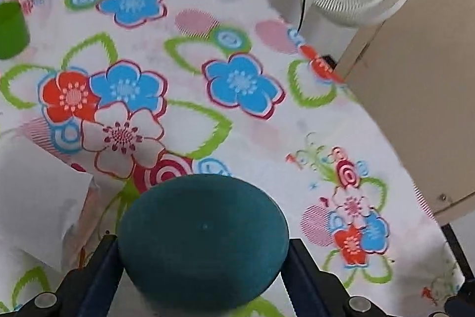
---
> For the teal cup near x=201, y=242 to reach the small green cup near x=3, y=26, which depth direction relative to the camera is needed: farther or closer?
farther
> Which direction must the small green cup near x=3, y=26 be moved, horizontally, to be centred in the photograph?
right
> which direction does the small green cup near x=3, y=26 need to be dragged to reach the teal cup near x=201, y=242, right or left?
right
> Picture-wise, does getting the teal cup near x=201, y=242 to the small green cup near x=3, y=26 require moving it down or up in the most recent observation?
up
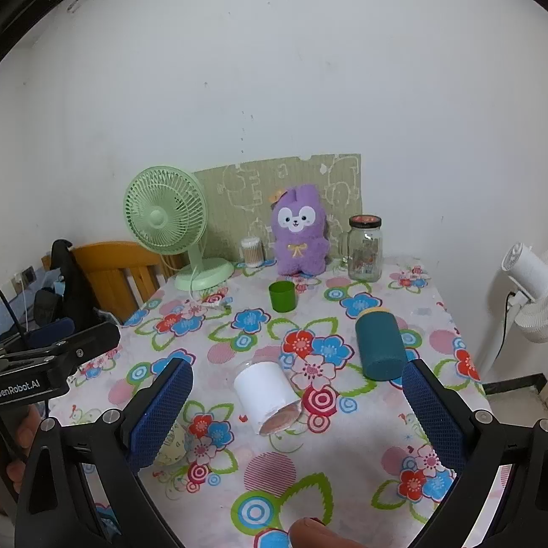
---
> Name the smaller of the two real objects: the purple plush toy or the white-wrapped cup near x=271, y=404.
white-wrapped cup
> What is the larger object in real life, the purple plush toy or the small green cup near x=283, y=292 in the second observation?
purple plush toy
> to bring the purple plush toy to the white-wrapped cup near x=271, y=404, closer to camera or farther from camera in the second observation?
closer
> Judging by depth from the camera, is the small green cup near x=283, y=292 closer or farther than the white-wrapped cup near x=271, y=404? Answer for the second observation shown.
farther
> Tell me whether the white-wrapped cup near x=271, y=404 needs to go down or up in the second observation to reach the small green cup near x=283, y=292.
up
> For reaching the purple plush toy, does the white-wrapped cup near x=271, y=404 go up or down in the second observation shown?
up
